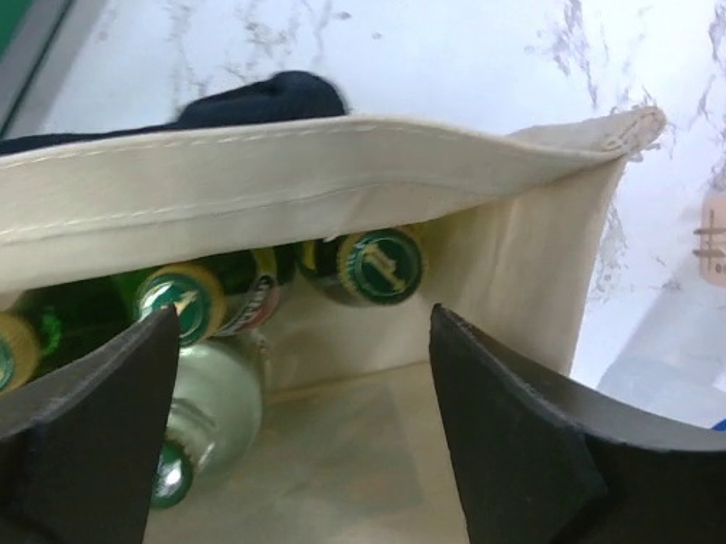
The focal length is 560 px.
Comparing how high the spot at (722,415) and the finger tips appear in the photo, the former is lower.
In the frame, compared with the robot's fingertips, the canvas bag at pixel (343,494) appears lower.
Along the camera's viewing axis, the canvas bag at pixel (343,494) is 242 mm out.
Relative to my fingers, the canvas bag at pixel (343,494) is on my right.
